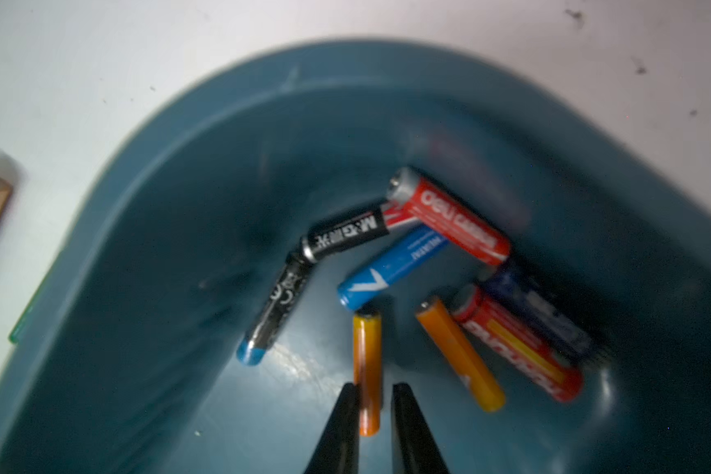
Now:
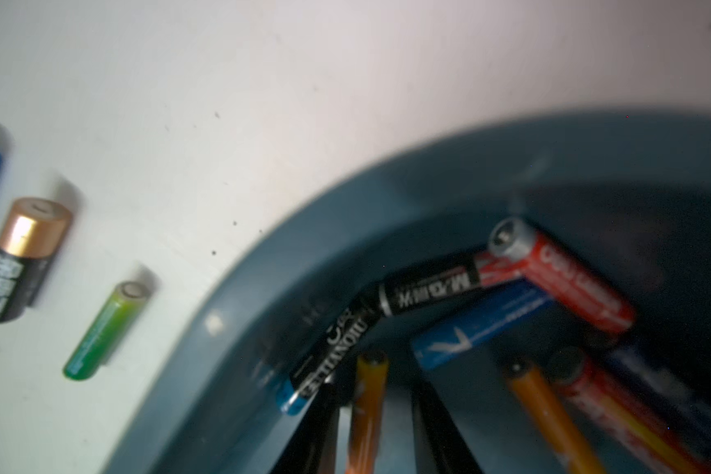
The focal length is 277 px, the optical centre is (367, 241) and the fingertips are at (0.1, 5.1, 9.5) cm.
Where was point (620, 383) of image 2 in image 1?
[502, 308]
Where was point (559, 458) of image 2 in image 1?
[462, 379]
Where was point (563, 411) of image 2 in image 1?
[463, 338]
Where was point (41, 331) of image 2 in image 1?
out of view
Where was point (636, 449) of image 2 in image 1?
[518, 362]
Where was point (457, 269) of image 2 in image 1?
[366, 213]
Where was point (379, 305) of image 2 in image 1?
[304, 253]
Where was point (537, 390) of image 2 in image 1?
[442, 321]
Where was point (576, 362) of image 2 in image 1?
[469, 294]
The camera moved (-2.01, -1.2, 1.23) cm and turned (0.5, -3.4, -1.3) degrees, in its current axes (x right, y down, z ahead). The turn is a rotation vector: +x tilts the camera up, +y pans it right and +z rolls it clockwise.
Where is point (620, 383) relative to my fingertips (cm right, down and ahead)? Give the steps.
Same point in image 1: (502, 308)
Lens distortion: small
Corrected for the turn = (502, 308) rotated by (-0.5, 3.4, 1.3) degrees = (522, 316)
Parallax in x = 522 − 620 = -98 px
Pixels from centre = 522 − 367 = 155 px
Depth = (focal length × move right − pixels from centre × move ahead) ÷ parallax = (277 × (-2.01) − 155 × 1.23) ÷ (-98) = (-556.77 − 190.65) ÷ (-98) = -747.42 ÷ (-98) = 7.6 cm
Right of the camera ≈ 7.0 cm
Down from the camera ≈ 3.7 cm
From the fingertips = (right, down, depth) − fingertips = (7.0, 3.7, 7.6) − (0.1, 5.1, 9.5) = (6.9, -1.4, -1.9) cm
Between the fingers? no
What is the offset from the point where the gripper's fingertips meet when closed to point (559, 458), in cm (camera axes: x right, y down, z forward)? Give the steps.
Same point in image 1: (462, 379)
Lens distortion: small
Corrected for the turn = (462, 379) rotated by (-0.5, 3.4, 1.3) degrees = (478, 388)
Parallax in x = 478 − 559 = -81 px
Pixels from centre = 478 − 367 = 111 px
Depth = (focal length × move right − pixels from centre × move ahead) ÷ parallax = (277 × (-2.01) − 111 × 1.23) ÷ (-81) = (-556.77 − 136.53) ÷ (-81) = -693.3 ÷ (-81) = 8.6 cm
Right of the camera ≈ 6.0 cm
Down from the camera ≈ 6.3 cm
From the fingertips = (right, down, depth) − fingertips = (6.0, 6.3, 8.6) − (0.1, 5.1, 9.5) = (5.9, 1.2, -0.9) cm
Between the fingers? no
